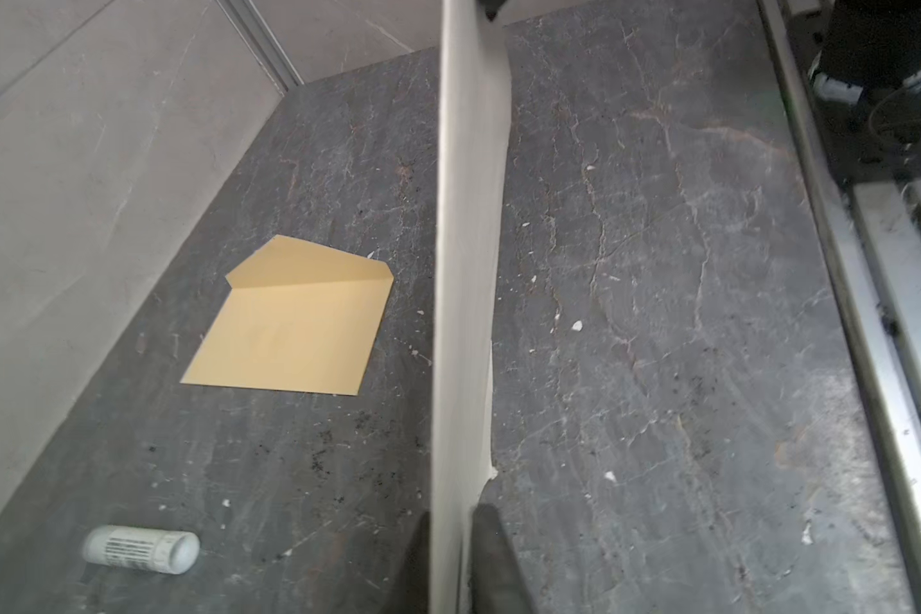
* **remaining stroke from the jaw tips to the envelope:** 0.297 m
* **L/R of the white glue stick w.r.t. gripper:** Left
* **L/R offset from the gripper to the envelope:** 0.155 m to the left
